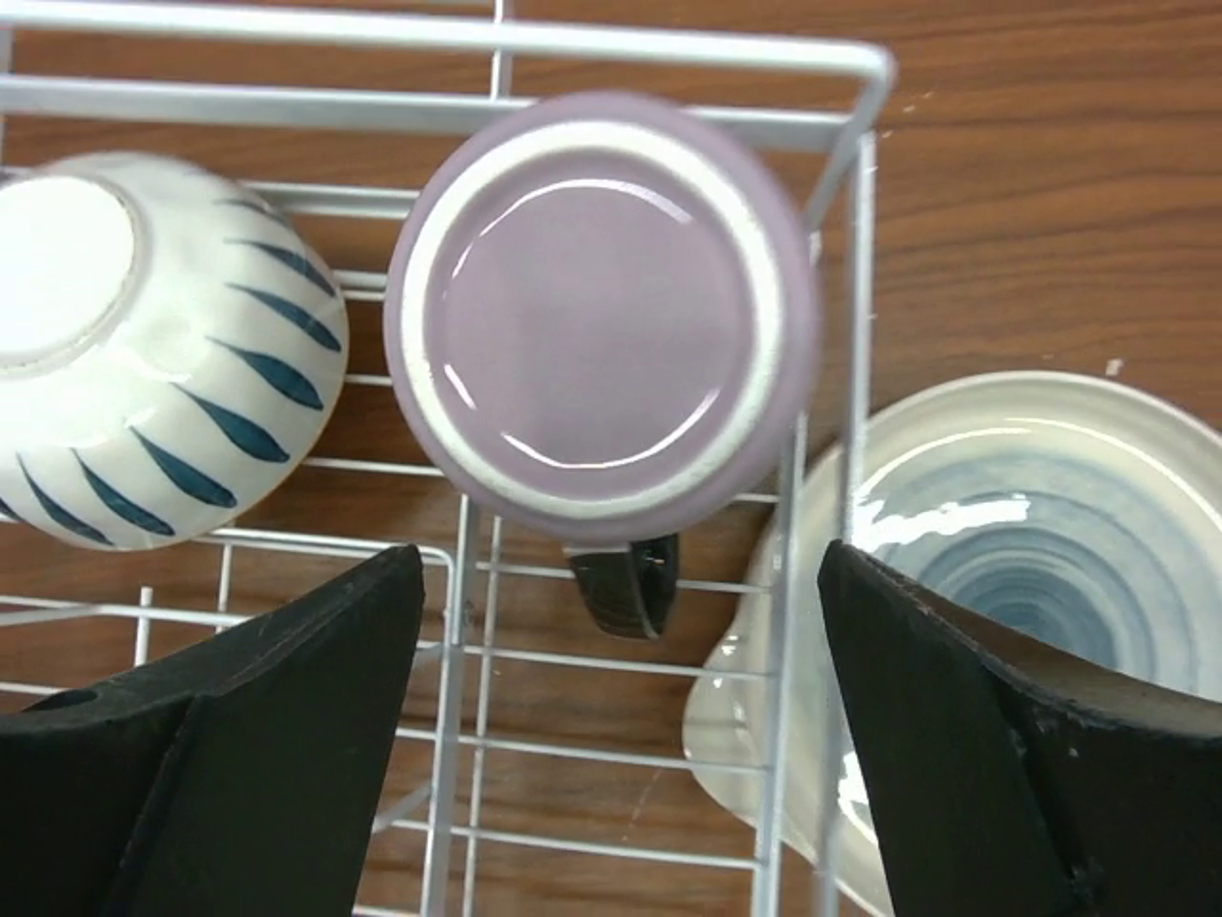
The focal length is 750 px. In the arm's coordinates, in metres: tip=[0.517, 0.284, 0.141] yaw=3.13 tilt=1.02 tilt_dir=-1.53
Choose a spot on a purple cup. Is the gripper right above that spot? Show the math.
Purple cup: pixel (604, 304)
Where the gripper would land: (620, 560)
Gap right in the picture ≈ -0.001 m
Gap up in the picture ≈ 0.045 m
Picture right, in the arm's axes = (cos(yaw), sin(yaw)) = (cos(3.13), sin(3.13)) = (-1.000, 0.012)
Picture up, in the arm's axes = (-sin(yaw), cos(yaw)) = (-0.012, -1.000)
Move = gap right · picture right + gap up · picture up = -0.001 · (-1.000, 0.012) + 0.045 · (-0.012, -1.000) = (0.000, -0.045) m
New position = tip + move = (0.517, 0.284) + (0.000, -0.045) = (0.517, 0.239) m
Length of the move = √(0.000² + (-0.045)²) = 0.045 m
Lined up (within 0.02 m)? 0.045 ≥ 0.02, so no
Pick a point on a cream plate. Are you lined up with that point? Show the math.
Cream plate: pixel (1045, 497)
Where the gripper would land: (620, 560)
Gap right in the picture ≈ 0.135 m
Gap up in the picture ≈ 0.024 m
Picture right, in the arm's axes = (cos(yaw), sin(yaw)) = (cos(3.13), sin(3.13)) = (-1.000, 0.012)
Picture up, in the arm's axes = (-sin(yaw), cos(yaw)) = (-0.012, -1.000)
Move = gap right · picture right + gap up · picture up = 0.135 · (-1.000, 0.012) + 0.024 · (-0.012, -1.000) = (-0.135, -0.022) m
New position = tip + move = (0.517, 0.284) + (-0.135, -0.022) = (0.382, 0.262) m
Length of the move = √((-0.135)² + (-0.022)²) = 0.137 m
Lined up (within 0.02 m)? 0.137 ≥ 0.02, so no
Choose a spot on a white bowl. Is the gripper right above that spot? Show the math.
White bowl: pixel (176, 325)
Where the gripper would land: (620, 560)
Gap right in the picture ≈ -0.102 m
Gap up in the picture ≈ 0.053 m
Picture right, in the arm's axes = (cos(yaw), sin(yaw)) = (cos(3.13), sin(3.13)) = (-1.000, 0.012)
Picture up, in the arm's axes = (-sin(yaw), cos(yaw)) = (-0.012, -1.000)
Move = gap right · picture right + gap up · picture up = -0.102 · (-1.000, 0.012) + 0.053 · (-0.012, -1.000) = (0.101, -0.054) m
New position = tip + move = (0.517, 0.284) + (0.101, -0.054) = (0.618, 0.230) m
Length of the move = √(0.101² + (-0.054)²) = 0.115 m
Lined up (within 0.02 m)? 0.115 ≥ 0.02, so no
